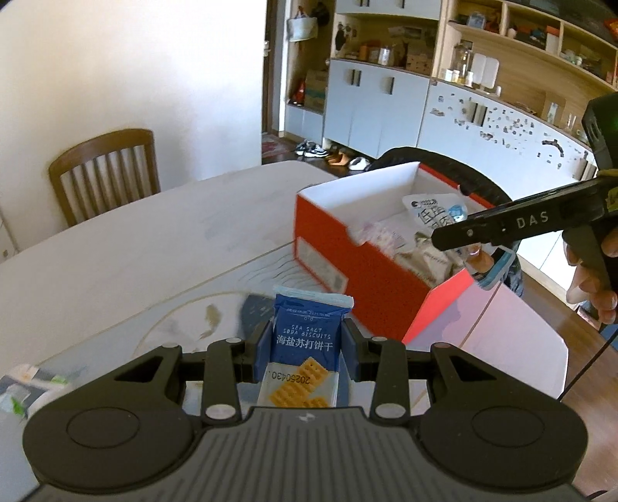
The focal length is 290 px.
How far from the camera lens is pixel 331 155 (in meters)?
2.672

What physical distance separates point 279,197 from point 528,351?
1.712 feet

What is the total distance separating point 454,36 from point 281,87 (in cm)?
188.8

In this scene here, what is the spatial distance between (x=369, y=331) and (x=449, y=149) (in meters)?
1.905

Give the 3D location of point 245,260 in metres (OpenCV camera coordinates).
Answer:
(-0.091, 0.003, 0.420)

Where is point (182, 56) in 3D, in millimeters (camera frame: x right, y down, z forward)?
(-503, -808, 868)

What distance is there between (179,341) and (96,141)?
0.976m

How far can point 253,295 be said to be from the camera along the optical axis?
370 millimetres

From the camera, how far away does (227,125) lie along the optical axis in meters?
1.206

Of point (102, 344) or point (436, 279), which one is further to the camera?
point (436, 279)

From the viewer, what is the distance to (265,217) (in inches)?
19.97

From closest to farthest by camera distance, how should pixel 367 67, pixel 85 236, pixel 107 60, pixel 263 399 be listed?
pixel 263 399 < pixel 85 236 < pixel 107 60 < pixel 367 67

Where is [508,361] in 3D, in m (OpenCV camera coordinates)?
(0.275, 0.140, 0.306)

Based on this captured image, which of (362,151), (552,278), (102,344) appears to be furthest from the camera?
(362,151)

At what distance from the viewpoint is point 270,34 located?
237.9 centimetres

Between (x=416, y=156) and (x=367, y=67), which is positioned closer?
(x=416, y=156)

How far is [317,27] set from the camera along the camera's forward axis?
7.494 feet

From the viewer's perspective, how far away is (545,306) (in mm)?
1413

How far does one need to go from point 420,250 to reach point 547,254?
1832 mm

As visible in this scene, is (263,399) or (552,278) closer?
(263,399)

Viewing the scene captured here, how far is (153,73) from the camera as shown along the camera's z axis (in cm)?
83.8

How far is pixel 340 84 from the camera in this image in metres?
2.217

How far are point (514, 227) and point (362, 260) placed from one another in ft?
0.600
